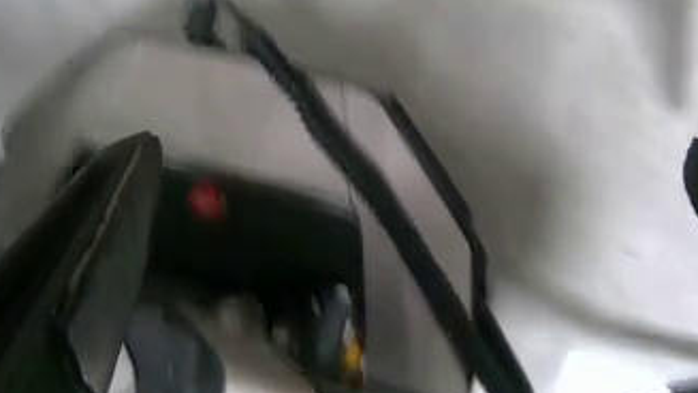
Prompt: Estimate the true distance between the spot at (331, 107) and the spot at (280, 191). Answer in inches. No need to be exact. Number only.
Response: 3

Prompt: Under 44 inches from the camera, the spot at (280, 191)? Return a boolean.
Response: true

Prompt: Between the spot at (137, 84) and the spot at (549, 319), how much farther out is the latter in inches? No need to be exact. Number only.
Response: 6

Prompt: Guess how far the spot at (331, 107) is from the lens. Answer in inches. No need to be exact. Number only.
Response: 21

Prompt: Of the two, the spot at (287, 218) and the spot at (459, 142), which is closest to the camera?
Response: spot at (287, 218)

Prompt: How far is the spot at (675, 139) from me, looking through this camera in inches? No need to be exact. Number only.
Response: 27

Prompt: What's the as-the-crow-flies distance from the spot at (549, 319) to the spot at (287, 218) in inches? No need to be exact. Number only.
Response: 14

